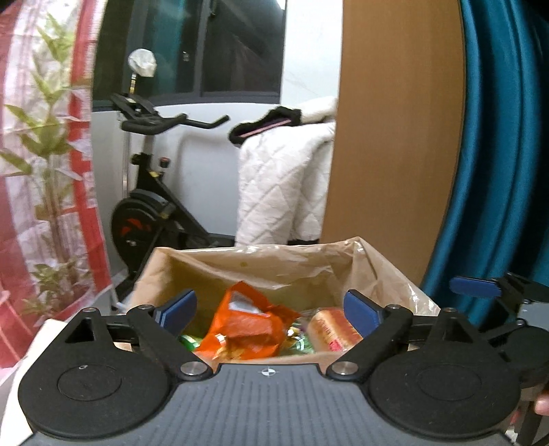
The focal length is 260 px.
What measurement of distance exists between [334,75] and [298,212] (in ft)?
2.121

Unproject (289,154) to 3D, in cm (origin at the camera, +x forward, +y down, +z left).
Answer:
(65.3, -20.8, -5.6)

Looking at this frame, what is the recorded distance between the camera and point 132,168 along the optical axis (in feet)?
3.635

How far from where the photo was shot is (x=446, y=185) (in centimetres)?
46.6

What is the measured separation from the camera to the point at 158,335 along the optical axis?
0.073 metres

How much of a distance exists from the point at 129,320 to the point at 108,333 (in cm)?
1.1

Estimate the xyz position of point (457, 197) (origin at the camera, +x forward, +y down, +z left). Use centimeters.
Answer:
(44.4, -7.7, -42.7)

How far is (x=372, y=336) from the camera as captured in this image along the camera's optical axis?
0.242ft

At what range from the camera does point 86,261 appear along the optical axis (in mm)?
767

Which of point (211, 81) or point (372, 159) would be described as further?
point (211, 81)

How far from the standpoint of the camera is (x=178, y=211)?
0.994 metres

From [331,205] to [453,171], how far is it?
1.024 ft

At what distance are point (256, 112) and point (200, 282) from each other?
908 millimetres

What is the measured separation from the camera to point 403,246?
0.547m

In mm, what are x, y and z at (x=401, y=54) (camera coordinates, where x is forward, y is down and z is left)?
(390, -390, -293)

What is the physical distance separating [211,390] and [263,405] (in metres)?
0.013

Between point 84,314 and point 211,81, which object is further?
point 211,81

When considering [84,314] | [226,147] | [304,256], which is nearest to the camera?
[84,314]

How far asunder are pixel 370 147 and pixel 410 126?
0.109 meters

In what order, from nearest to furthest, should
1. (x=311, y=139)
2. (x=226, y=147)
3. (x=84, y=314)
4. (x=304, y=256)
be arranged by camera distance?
(x=84, y=314), (x=304, y=256), (x=311, y=139), (x=226, y=147)

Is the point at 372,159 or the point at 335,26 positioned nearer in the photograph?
the point at 372,159

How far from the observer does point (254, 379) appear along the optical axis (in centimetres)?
5.5

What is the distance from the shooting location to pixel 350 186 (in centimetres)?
53.3
